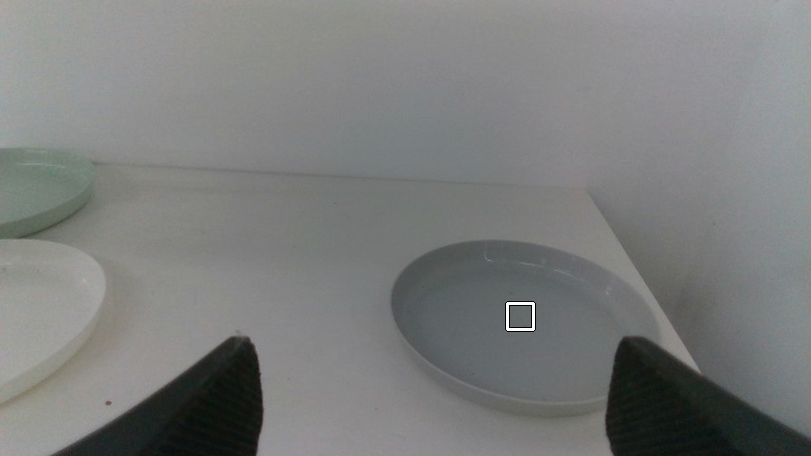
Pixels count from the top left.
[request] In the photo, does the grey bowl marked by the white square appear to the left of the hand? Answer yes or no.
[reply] No
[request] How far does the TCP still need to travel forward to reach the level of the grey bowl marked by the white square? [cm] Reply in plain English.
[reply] Roughly 27.2 centimetres ahead of the tips.
